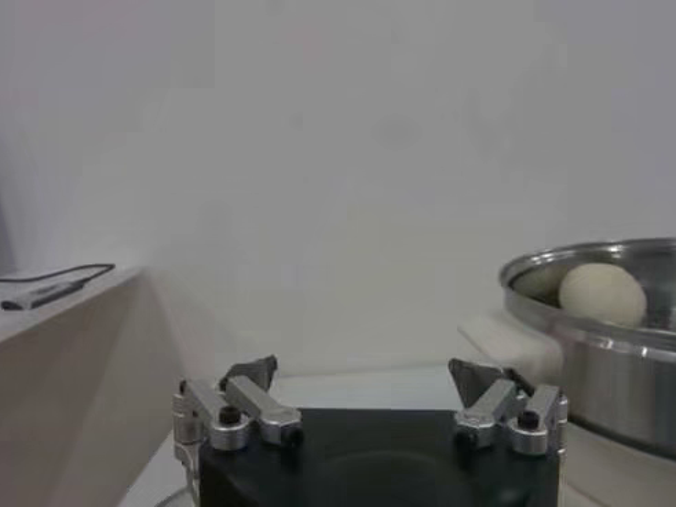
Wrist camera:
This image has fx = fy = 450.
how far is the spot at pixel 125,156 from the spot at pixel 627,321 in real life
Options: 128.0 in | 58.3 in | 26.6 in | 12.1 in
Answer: 26.6 in
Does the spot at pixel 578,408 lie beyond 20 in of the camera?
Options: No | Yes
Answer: No
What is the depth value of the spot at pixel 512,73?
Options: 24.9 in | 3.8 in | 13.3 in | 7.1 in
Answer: 24.9 in
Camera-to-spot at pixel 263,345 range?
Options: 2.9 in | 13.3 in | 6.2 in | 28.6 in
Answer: 28.6 in
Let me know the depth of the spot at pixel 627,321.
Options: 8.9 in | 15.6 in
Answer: 15.6 in
